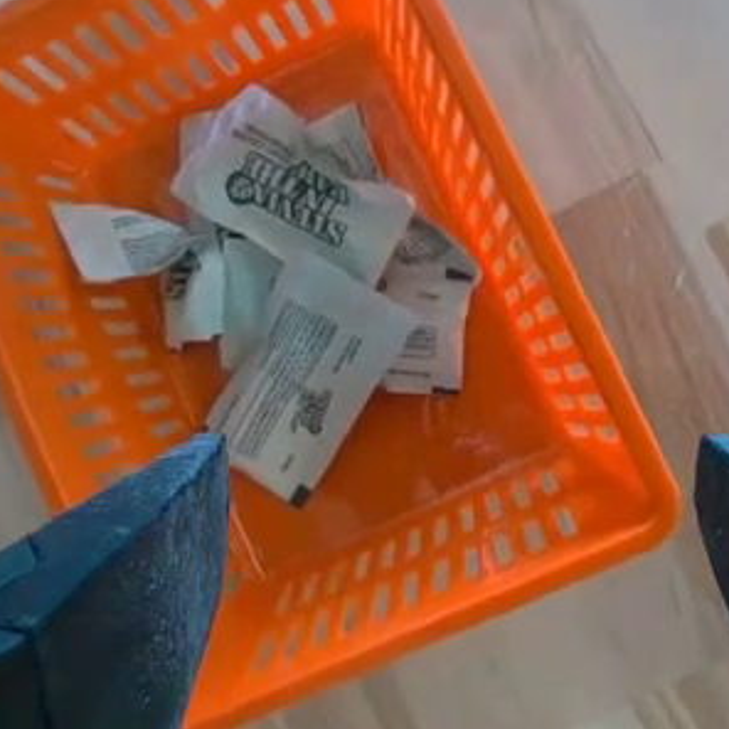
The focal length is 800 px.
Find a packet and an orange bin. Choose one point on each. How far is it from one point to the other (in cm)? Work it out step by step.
Packet: pixel (291, 402), depth ≈ 20.0 cm
Orange bin: pixel (498, 488), depth ≈ 20.2 cm
Difference across the image ≈ 5.6 cm
Depth difference = 20.2 - 20.0 = 0.2 cm
Straight-line distance = √(difference across the image² + depth difference²) = √(5.6² + 0.2²) = 5.6 cm
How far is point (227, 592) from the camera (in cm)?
19.9
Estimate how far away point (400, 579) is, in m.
0.176
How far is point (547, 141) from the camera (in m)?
0.209
